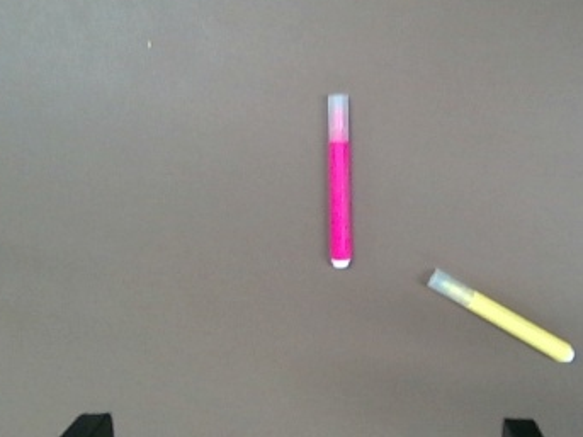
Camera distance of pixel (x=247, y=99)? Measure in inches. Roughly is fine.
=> 20 in.
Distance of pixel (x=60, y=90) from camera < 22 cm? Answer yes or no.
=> No.
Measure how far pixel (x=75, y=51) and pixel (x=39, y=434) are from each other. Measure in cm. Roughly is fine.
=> Best guess: 30 cm.
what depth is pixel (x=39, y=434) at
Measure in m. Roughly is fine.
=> Roughly 0.55 m.
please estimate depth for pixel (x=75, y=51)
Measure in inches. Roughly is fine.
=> Depth: 20 in.
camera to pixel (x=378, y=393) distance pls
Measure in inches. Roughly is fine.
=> Around 21 in.
